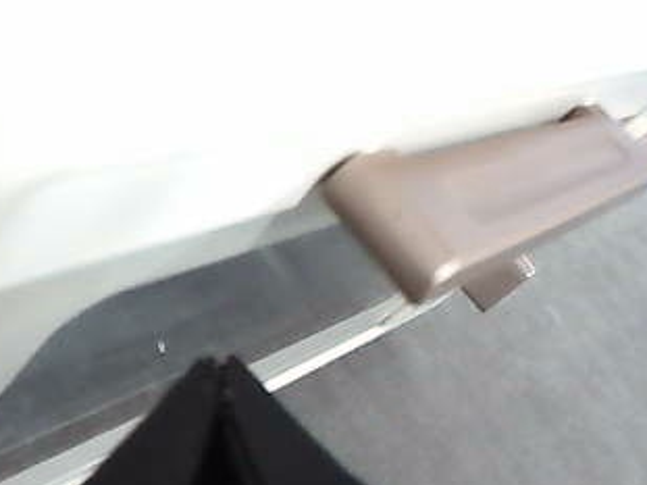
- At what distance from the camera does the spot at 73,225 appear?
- 12 centimetres
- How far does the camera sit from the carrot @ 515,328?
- not visible
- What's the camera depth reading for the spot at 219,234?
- 16 centimetres
